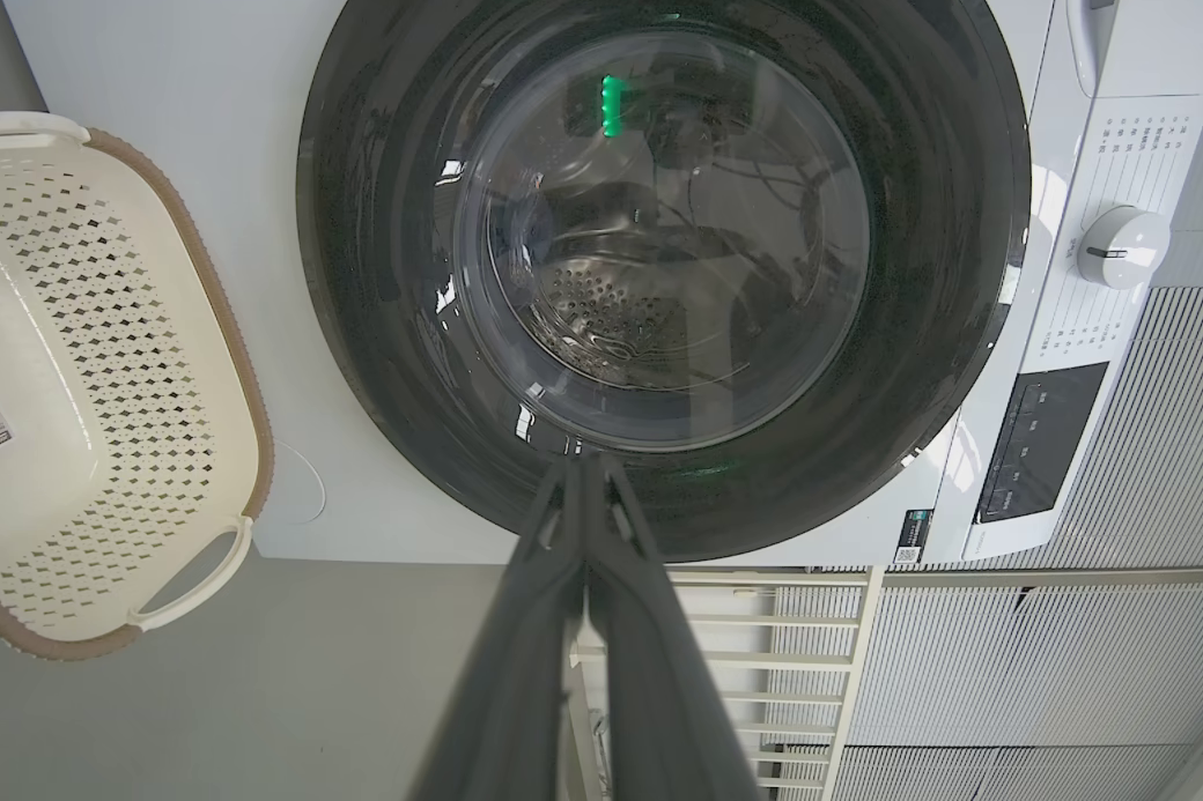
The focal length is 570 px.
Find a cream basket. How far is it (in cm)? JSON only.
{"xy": [69, 440], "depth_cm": 40.6}
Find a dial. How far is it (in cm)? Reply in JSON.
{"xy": [1123, 244], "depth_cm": 32.6}
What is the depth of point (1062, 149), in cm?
32.2
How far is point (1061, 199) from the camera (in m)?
0.33
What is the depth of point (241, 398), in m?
0.43
